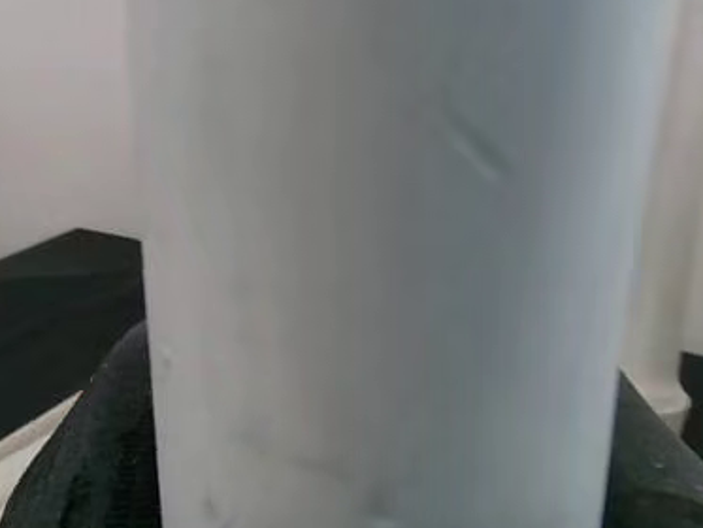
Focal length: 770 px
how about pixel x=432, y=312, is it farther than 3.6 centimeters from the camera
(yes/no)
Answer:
yes
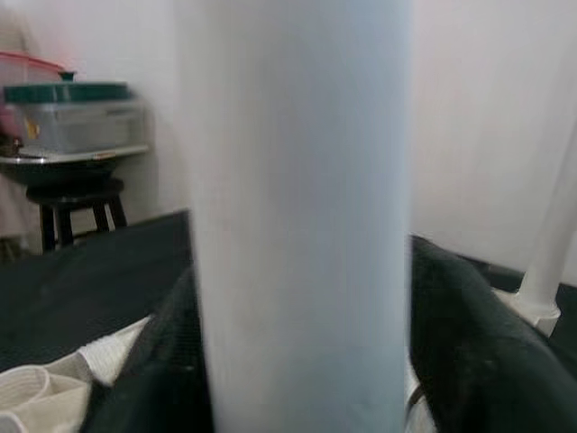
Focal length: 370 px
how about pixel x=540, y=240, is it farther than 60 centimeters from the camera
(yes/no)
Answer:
no
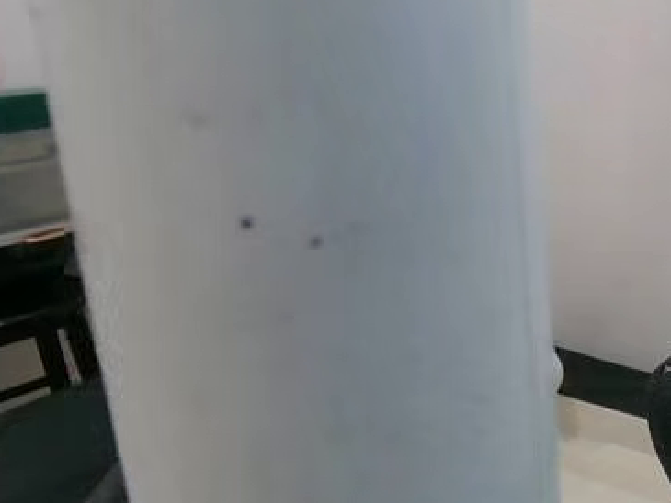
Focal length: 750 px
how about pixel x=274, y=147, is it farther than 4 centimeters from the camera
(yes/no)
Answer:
yes
